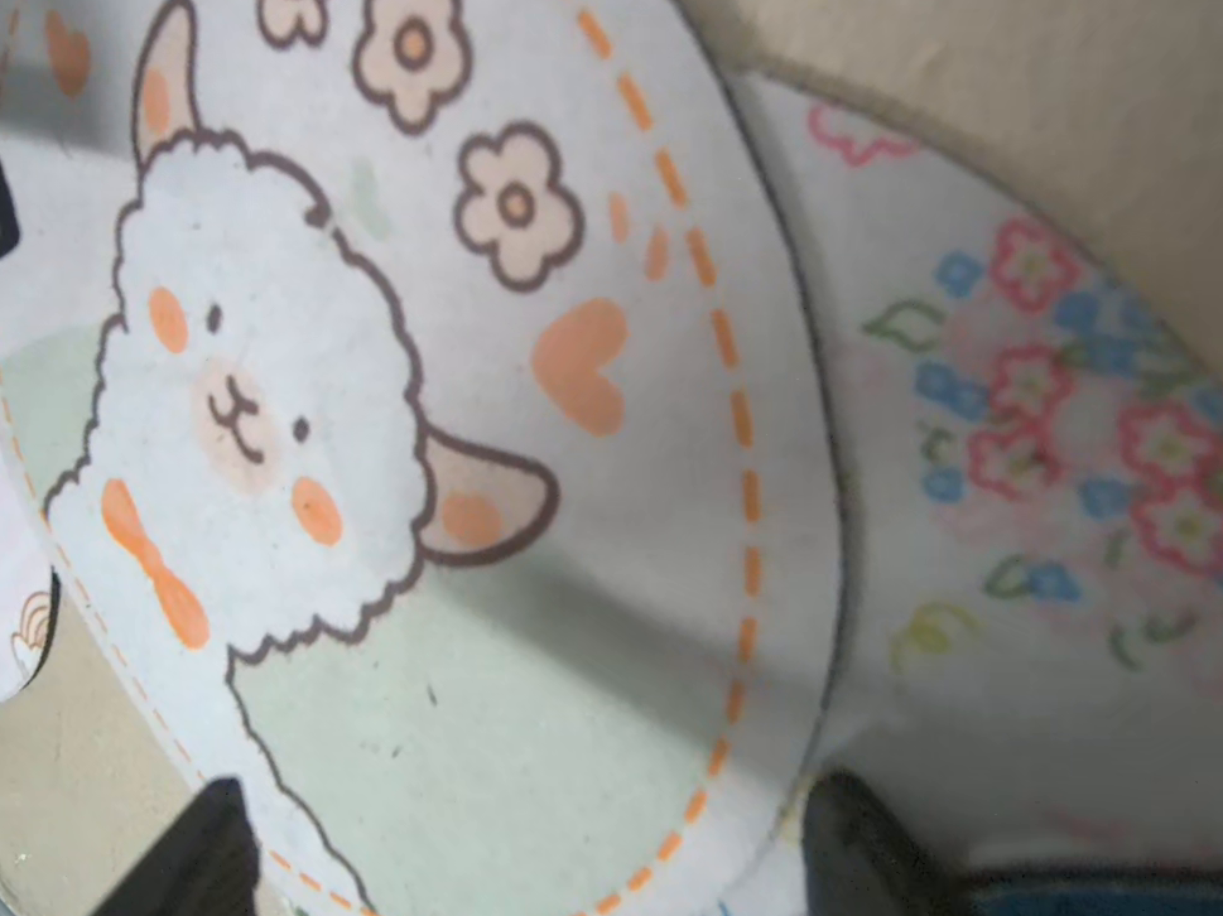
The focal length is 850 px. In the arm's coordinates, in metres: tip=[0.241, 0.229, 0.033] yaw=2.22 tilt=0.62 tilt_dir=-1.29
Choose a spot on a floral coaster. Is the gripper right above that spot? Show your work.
Floral coaster: pixel (1102, 443)
Spot straight below the gripper: (627, 730)
Gap right in the image ≈ 0.046 m
Gap up in the image ≈ 0.047 m
Image right, in the arm's axes = (cos(yaw), sin(yaw)) = (cos(2.22), sin(2.22)) = (-0.605, 0.797)
Image up, in the arm's axes = (-sin(yaw), cos(yaw)) = (-0.797, -0.605)
Move = gap right * image right + gap up * image up = 0.046 * (-0.605, 0.797) + 0.047 * (-0.797, -0.605) = (-0.065, 0.008) m
Goal = tip + move = (0.241, 0.229) + (-0.065, 0.008) = (0.176, 0.237) m
Length of the move = sqrt((-0.065)^2 + 0.008^2) = 0.065 m
Lined up (within 0.02 m)? 0.065 >= 0.02, so no
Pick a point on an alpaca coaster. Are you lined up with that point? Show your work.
Alpaca coaster: pixel (381, 285)
Spot straight below the gripper: (627, 730)
Gap right in the image ≈ -0.040 m
Gap up in the image ≈ 0.052 m
Image right, in the arm's axes = (cos(yaw), sin(yaw)) = (cos(2.22), sin(2.22)) = (-0.605, 0.797)
Image up, in the arm's axes = (-sin(yaw), cos(yaw)) = (-0.797, -0.605)
Move = gap right * image right + gap up * image up = -0.040 * (-0.605, 0.797) + 0.052 * (-0.797, -0.605) = (-0.017, -0.063) m
Goal = tip + move = (0.241, 0.229) + (-0.017, -0.063) = (0.224, 0.166) m
Length of the move = sqrt((-0.017)^2 + (-0.063)^2) = 0.065 m
Lined up (within 0.02 m)? 0.065 >= 0.02, so no
